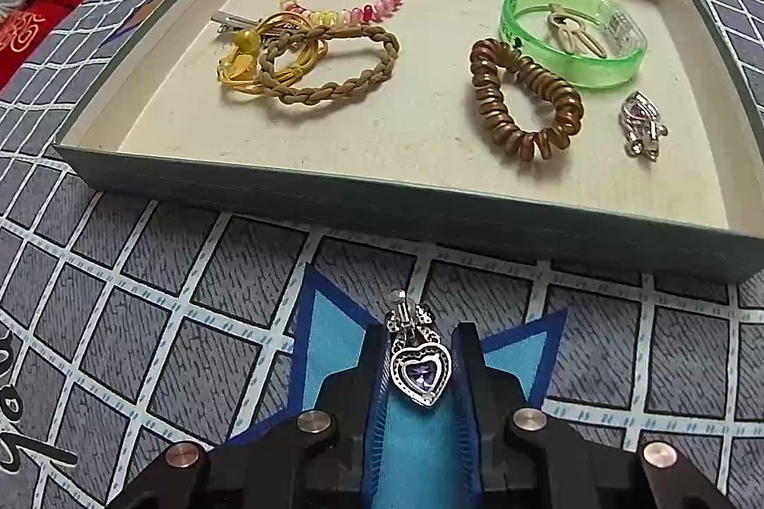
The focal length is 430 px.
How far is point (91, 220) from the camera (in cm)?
15.8
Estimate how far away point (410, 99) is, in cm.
17.7
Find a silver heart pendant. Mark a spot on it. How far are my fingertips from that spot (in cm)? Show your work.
Where the fingertips would meet: at (420, 350), depth ≈ 12.9 cm
Silver heart pendant: at (419, 370), depth ≈ 12.1 cm
Forward = object depth - fingertip depth = 12.1 - 12.9 = -0.8 cm
Right of the fingertips ≈ -0.1 cm
Down from the fingertips ≈ 0.4 cm
Total distance = √(forward² + right² + down²) = √((-0.8)² + (-0.1)² + 0.4²) = 0.9 cm
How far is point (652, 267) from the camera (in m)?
0.13
